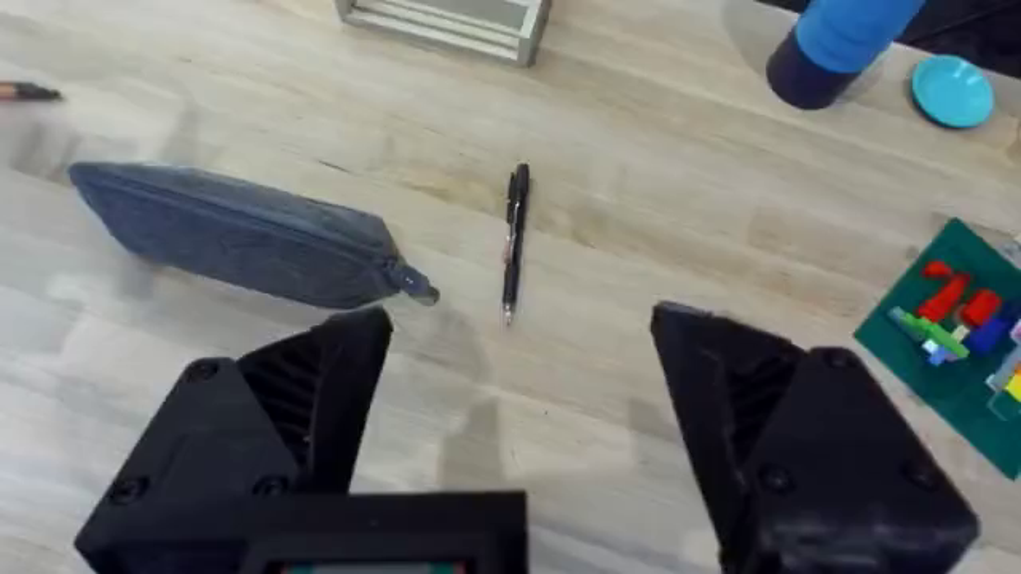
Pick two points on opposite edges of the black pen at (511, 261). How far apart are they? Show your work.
Actual size ≈ 14.0 cm
Edges: (506, 326), (520, 165)
Size in pixels = √((520 - 506)² + (326 - 165)²) = 162 px
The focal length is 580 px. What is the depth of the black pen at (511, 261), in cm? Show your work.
Distance = focal length · actual size / size in pixels = 580 · 14.0 / 162 = 50.1 cm
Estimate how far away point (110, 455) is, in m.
0.423
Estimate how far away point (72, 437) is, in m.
0.425
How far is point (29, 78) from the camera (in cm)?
51.2
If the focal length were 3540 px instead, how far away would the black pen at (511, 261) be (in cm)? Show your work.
Distance = focal length · actual size / size in pixels = 3540 · 14.0 / 162 = 305.9 cm
